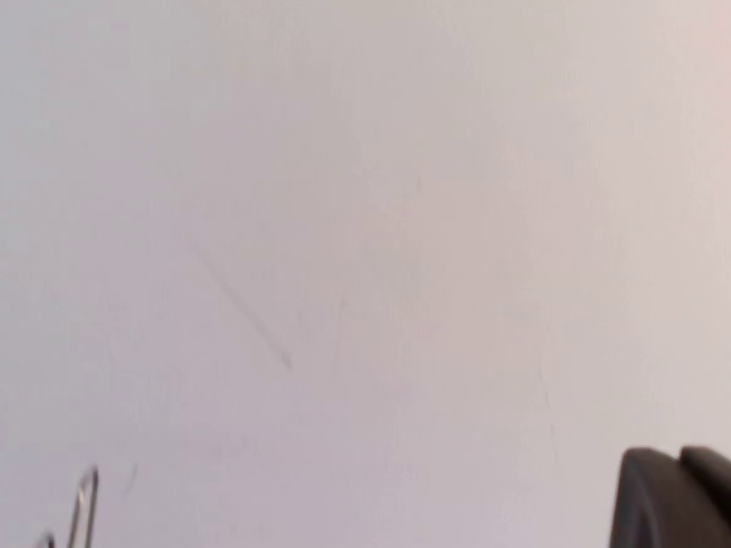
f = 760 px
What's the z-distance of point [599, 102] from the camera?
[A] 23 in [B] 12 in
[A]
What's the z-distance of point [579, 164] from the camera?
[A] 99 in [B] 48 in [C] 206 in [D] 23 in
[D]
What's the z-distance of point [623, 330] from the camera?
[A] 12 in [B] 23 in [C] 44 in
[B]
